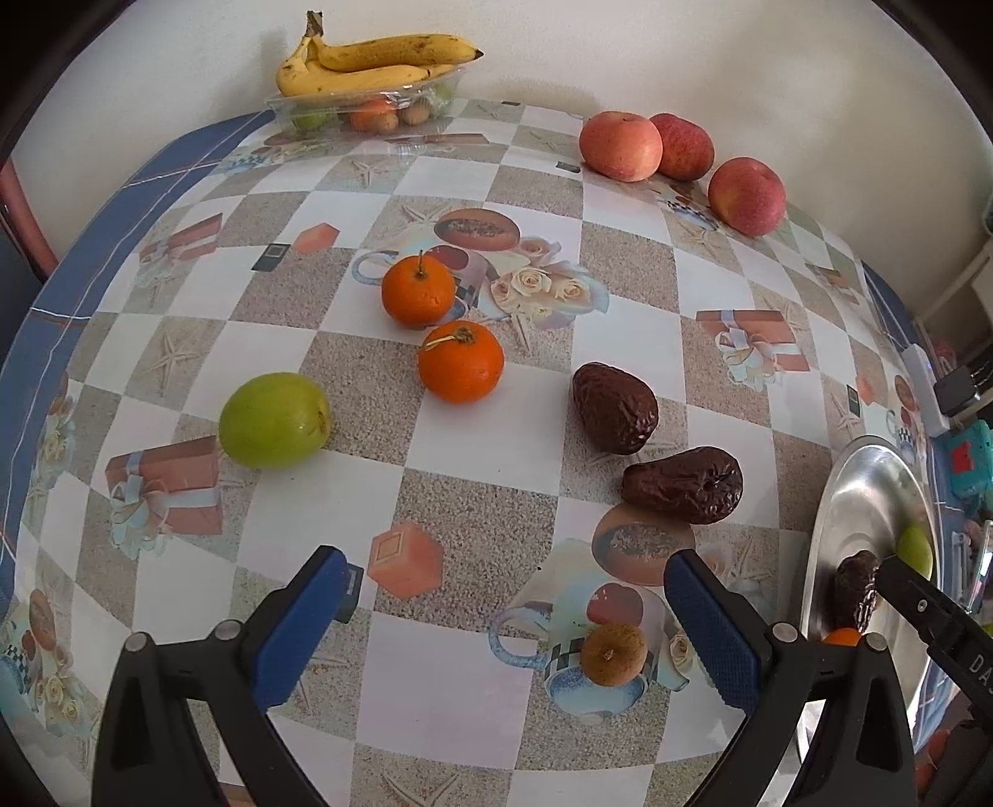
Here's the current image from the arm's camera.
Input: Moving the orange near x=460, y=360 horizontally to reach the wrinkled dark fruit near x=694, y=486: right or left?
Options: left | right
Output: right
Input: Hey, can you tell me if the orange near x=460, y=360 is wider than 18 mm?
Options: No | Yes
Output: Yes
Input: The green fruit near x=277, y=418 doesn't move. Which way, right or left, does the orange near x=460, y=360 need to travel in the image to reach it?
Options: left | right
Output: left
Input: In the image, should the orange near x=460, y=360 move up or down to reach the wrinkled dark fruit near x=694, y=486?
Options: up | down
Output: down
